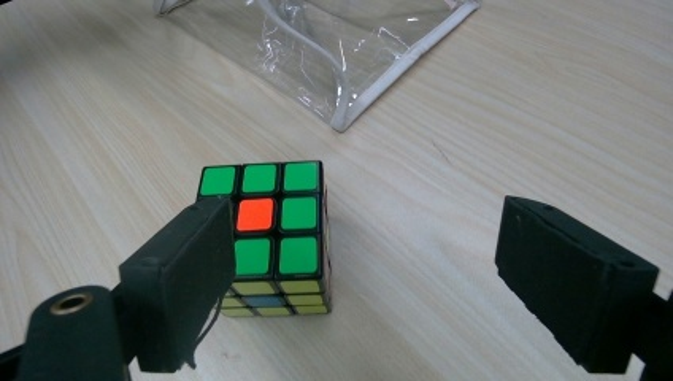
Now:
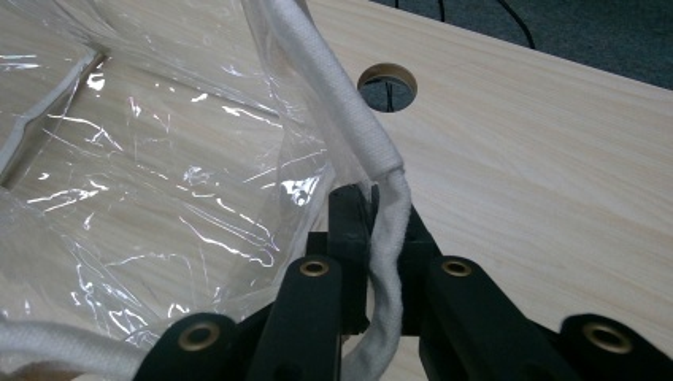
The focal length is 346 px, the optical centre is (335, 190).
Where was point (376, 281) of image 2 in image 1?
moved
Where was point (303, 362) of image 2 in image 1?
on the gripper
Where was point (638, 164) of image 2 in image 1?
out of view
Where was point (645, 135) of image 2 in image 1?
out of view
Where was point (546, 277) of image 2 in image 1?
out of view
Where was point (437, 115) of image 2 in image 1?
out of view
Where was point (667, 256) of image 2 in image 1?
out of view
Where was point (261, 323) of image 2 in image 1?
on the gripper
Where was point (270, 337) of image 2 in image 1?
on the gripper
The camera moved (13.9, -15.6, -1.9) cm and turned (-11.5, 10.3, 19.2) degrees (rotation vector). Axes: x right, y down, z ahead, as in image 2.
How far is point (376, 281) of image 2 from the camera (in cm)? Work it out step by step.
Match in image 1: it moved, so can't triangulate
Depth by eye ≈ 7.8 cm
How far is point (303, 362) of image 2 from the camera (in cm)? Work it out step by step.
Match in image 1: it moves with the camera, so can't triangulate
Depth by eye ≈ 4.9 cm
